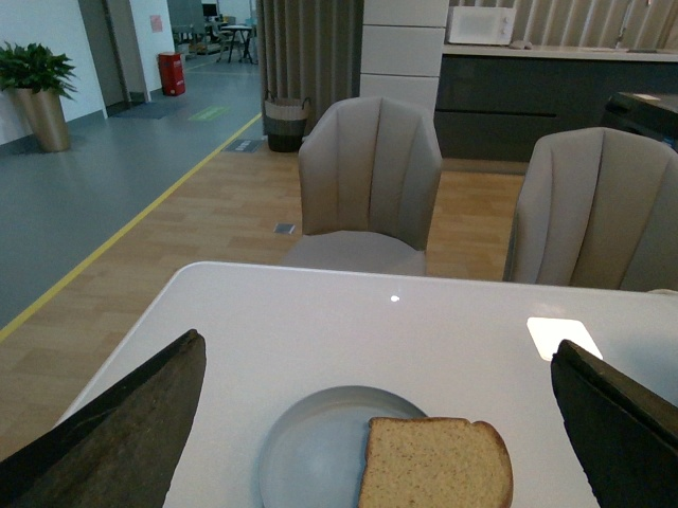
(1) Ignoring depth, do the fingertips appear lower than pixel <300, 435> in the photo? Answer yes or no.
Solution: no
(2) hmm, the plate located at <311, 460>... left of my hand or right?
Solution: left
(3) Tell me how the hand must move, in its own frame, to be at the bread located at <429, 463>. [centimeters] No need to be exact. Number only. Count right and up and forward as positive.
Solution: [+9, -33, +20]
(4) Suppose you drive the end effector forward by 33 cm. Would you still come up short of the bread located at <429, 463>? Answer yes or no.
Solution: no
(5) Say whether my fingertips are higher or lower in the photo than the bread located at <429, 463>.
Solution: higher
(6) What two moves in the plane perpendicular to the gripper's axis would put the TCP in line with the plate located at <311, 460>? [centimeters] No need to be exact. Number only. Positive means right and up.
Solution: [-4, -35]
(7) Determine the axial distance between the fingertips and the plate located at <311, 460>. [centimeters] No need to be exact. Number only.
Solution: 21
